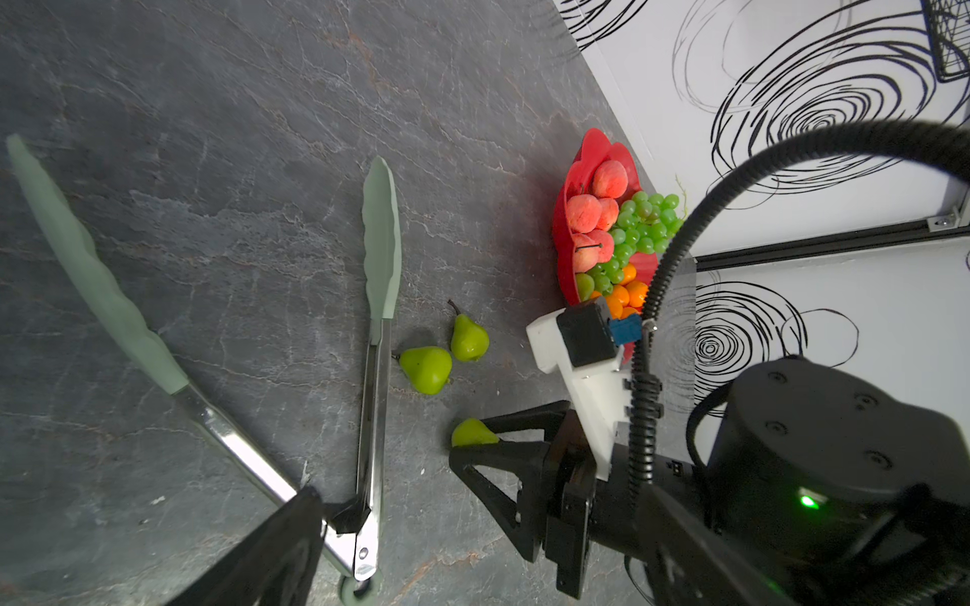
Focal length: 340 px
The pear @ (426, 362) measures 3.0 centimetres across.
